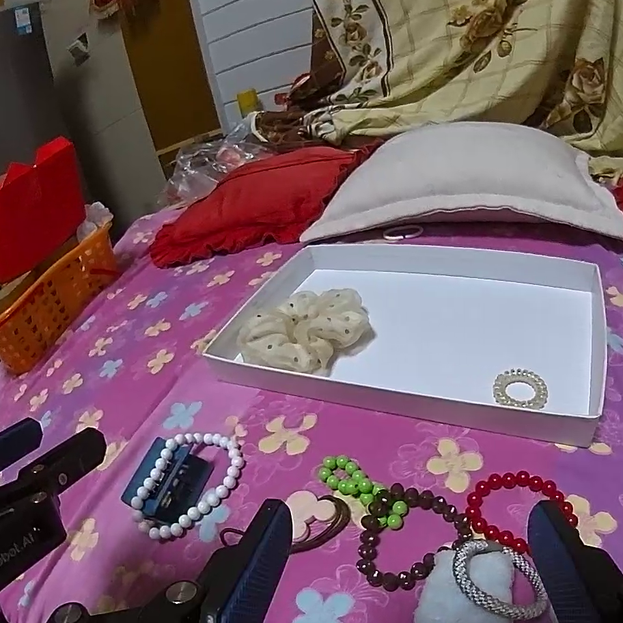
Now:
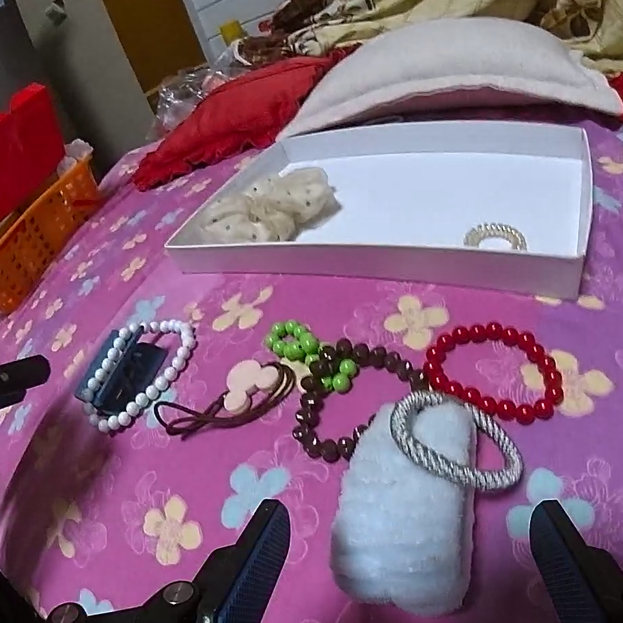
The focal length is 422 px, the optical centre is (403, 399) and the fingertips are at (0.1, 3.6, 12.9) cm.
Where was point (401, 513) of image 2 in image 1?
out of view
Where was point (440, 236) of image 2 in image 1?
[470, 377]
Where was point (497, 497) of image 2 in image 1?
[530, 622]
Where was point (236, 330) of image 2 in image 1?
[284, 456]
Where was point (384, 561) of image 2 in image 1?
out of view
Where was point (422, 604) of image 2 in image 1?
out of view
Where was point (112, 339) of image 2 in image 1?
[158, 448]
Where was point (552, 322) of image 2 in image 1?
[569, 469]
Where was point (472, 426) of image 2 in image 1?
[512, 569]
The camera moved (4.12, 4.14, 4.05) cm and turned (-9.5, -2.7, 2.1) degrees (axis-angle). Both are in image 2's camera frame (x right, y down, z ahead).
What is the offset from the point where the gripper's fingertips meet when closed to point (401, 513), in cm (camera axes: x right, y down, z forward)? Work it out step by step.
In image 1: out of view, so can't triangulate
Estimated depth ≈ 14.0 cm
Right of the camera = (x − centre x) × depth ÷ focal length = (401 − 403) × 14.0 ÷ 422 = -0.1 cm
Down from the camera = (y − centre y) × depth ÷ focal length = (513 − 399) × 14.0 ÷ 422 = 3.8 cm
Offset = (right, down, depth) − fingertips = (-0.1, 3.8, 14.0) − (0.1, 3.6, 12.9) = (-0.2, 0.2, 1.1) cm
Is that point where the fingertips would close? maybe
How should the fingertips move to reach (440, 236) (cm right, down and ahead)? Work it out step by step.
In image 1: (470, 377)
Lens distortion: too large to triangulate
Estimated depth ≈ 28.3 cm
Right of the camera ≈ 2.6 cm
Down from the camera ≈ -11.7 cm
Offset = (right, down, depth) − fingertips = (2.6, -11.7, 28.3) − (0.1, 3.6, 12.9) = (2.5, -15.3, 15.4) cm
Is that point where the fingertips would close? no
